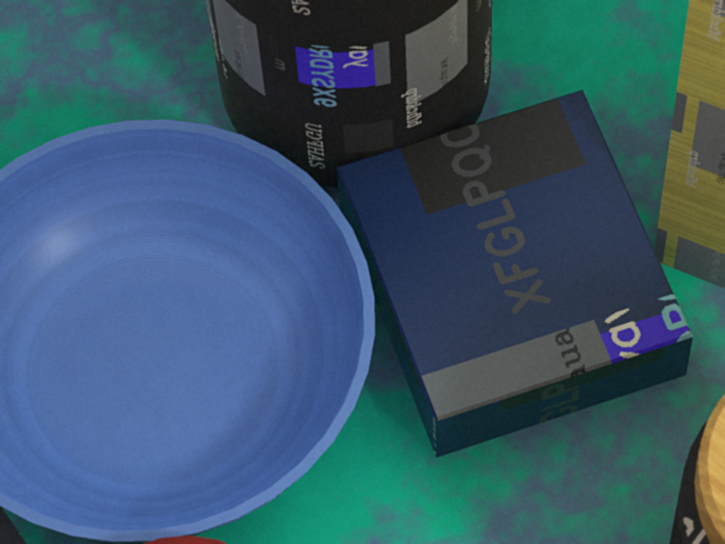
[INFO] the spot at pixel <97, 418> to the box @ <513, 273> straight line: 5 inches.
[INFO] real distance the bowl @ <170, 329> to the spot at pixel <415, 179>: 3 inches.
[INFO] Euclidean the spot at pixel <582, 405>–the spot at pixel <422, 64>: 4 inches.
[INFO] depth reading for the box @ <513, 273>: 29 inches.
